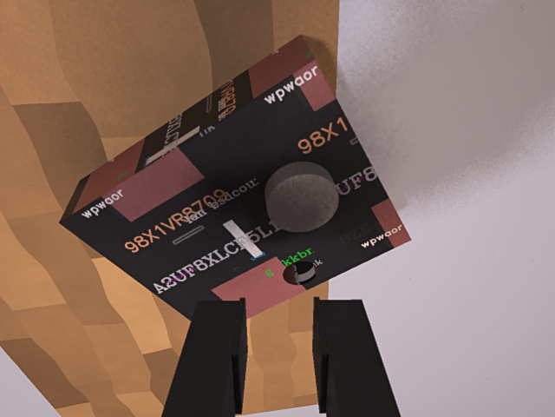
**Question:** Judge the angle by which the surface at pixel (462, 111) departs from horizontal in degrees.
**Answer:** approximately 0°

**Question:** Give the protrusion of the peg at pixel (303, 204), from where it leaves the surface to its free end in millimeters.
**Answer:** approximately 9 mm

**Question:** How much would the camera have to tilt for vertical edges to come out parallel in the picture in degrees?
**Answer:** approximately 51°

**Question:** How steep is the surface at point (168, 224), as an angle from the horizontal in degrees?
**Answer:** approximately 0°

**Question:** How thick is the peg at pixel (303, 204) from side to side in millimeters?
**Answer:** approximately 29 mm

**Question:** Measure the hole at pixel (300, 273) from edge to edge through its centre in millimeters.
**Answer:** approximately 18 mm

